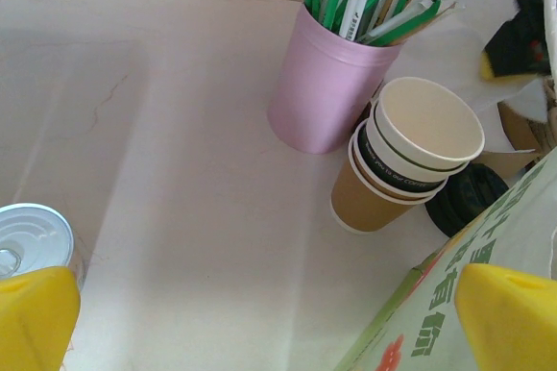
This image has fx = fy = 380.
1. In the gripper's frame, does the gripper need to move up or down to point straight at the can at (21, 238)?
Down.
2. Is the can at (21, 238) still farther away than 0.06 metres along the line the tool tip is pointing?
Yes.
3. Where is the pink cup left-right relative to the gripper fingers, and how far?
0.065 metres to the right.
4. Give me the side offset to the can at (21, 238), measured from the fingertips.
0.172 metres to the left.
